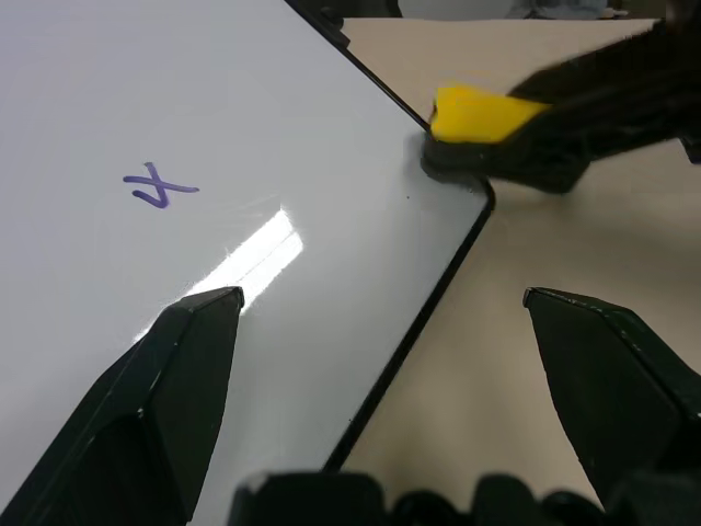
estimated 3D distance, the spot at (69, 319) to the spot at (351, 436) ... 3.2 in
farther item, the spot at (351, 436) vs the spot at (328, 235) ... the spot at (328, 235)
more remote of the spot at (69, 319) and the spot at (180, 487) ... the spot at (69, 319)
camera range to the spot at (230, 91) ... 6.5 in
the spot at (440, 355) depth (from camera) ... 6.3 in
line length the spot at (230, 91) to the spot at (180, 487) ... 5.6 in
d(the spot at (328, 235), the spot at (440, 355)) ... 2.4 in
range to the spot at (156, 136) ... 5.6 in
